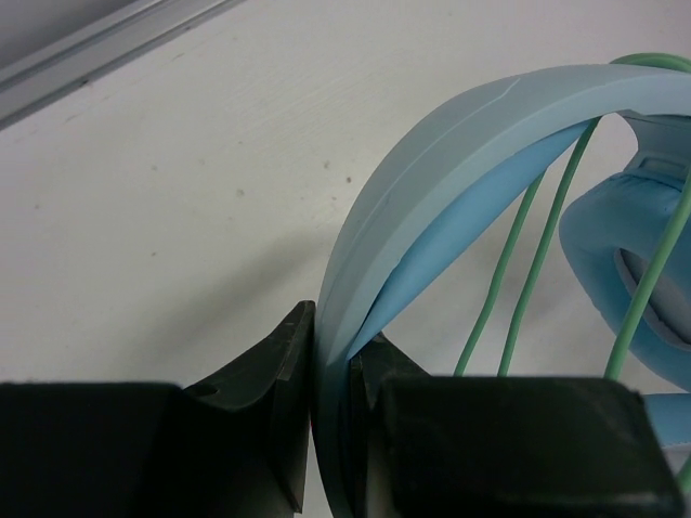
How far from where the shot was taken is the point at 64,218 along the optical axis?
0.38m

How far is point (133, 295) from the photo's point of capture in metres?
0.39

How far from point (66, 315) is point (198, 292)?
117 mm

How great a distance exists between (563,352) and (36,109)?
58.3 centimetres

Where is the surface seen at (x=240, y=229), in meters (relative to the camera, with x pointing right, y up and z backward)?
(-0.101, 0.029, -0.410)

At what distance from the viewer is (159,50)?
16.05 inches

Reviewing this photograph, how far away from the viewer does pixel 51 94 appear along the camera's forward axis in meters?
0.39

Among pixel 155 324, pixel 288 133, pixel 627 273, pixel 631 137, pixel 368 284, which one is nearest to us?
pixel 368 284

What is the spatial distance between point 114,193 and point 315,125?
202 millimetres

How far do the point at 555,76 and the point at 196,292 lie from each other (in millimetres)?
358

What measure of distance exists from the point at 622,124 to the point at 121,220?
1.821 ft

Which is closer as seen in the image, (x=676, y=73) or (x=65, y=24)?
(x=676, y=73)

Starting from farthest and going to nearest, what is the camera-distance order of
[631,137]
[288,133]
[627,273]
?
1. [631,137]
2. [288,133]
3. [627,273]

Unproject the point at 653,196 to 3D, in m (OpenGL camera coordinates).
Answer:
(0.109, 0.022, -0.147)

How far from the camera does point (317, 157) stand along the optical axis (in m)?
0.43

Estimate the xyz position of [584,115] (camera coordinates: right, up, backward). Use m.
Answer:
(0.059, 0.035, -0.103)

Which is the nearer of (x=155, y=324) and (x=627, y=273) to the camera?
(x=627, y=273)

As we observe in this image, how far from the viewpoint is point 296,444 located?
0.308 feet

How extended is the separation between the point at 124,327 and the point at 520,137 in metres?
0.39

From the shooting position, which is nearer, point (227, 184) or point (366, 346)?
point (366, 346)

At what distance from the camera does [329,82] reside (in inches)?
17.05

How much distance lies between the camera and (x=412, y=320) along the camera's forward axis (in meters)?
0.43

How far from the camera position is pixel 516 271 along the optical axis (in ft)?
1.50
